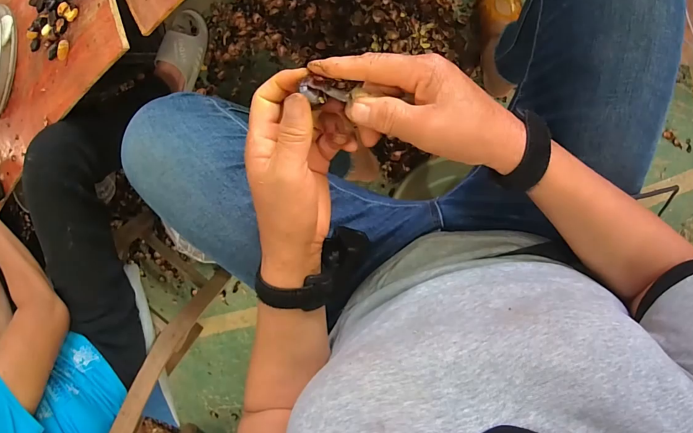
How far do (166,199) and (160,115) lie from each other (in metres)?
0.086

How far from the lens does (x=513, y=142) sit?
235 millimetres

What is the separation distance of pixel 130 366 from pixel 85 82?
19.11 inches

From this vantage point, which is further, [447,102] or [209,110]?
[209,110]

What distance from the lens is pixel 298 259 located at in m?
0.285

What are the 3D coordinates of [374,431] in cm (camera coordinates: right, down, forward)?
(1.4, 12.1, 19.0)

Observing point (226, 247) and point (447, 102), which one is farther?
point (226, 247)

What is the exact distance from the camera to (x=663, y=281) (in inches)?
8.83

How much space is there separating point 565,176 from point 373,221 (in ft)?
0.735

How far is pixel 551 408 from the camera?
159mm

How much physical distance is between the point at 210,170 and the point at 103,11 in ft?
0.912

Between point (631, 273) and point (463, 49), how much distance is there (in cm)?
54.7

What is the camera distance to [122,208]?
0.940 m

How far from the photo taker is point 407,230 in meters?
0.408

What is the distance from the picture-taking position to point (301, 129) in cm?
25.2

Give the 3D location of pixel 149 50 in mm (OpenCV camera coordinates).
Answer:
(-454, -372, 721)

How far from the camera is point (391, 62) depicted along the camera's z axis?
23.3 cm

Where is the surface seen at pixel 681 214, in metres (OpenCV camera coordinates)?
(0.803, -0.007, 0.652)

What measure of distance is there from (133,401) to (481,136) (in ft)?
2.215

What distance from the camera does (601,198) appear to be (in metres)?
0.240
